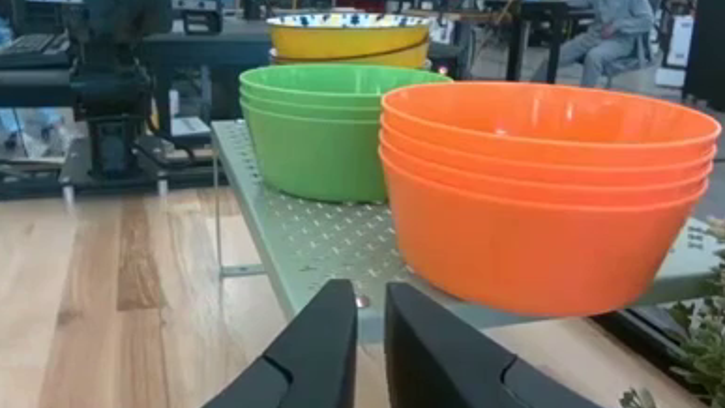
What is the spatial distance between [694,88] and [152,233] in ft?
17.806

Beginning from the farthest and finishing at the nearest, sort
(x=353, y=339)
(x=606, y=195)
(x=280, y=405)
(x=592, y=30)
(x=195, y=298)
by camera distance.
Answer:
(x=592, y=30), (x=195, y=298), (x=606, y=195), (x=353, y=339), (x=280, y=405)

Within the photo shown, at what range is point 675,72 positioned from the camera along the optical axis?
519.1 centimetres

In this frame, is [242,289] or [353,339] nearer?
[353,339]

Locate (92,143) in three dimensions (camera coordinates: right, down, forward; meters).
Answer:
(-0.318, -0.072, 0.687)

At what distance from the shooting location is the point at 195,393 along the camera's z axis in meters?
0.371

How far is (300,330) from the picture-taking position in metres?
0.083

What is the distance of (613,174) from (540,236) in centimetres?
2.9

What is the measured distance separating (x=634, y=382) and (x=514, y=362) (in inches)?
15.14

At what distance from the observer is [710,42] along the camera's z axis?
16.285ft

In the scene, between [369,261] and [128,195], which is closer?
[369,261]

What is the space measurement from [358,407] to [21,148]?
61.1cm

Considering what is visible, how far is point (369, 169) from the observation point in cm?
30.9

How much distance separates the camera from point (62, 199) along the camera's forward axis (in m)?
0.684

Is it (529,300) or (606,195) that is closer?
(606,195)

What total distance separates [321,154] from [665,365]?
295mm

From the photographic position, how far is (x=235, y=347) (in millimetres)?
422

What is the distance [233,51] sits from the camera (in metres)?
1.135

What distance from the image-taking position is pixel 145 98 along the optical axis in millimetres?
694

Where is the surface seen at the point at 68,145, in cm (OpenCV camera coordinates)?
(-39.2, -7.9, 77.4)

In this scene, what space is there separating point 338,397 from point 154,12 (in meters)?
0.530

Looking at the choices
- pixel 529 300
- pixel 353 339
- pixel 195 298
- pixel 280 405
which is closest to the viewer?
pixel 280 405

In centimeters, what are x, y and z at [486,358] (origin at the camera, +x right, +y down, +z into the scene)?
(1.5, 1.9, 7.6)
